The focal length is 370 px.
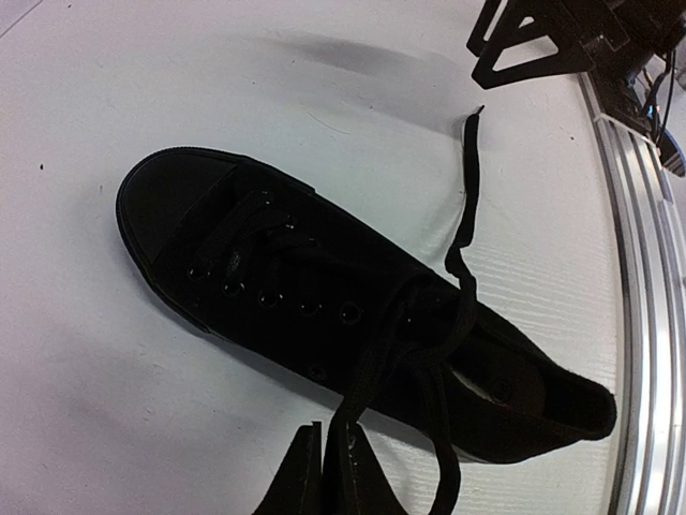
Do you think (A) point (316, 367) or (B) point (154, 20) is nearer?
(A) point (316, 367)

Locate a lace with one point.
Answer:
(359,392)

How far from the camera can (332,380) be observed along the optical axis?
134mm

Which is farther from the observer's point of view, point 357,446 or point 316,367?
point 316,367

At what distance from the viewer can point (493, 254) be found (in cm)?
21.3

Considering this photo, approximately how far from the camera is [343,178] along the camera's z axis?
0.223 meters

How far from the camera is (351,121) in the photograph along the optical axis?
0.244 metres

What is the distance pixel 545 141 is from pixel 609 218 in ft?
0.282

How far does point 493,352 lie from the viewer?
0.484 feet

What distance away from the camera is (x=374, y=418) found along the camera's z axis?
0.546ft

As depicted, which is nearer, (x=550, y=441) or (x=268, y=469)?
(x=550, y=441)

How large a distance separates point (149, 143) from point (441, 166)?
200 millimetres

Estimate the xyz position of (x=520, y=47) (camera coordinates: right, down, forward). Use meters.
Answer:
(0.205, -0.223, 0.323)

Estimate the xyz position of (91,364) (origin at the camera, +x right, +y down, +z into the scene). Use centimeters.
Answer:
(-12.8, 6.0, 15.8)

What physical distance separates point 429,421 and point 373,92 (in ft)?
0.755

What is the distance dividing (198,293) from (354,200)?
4.38 inches

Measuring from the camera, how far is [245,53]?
26.8 cm

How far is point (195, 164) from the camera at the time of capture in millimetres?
165
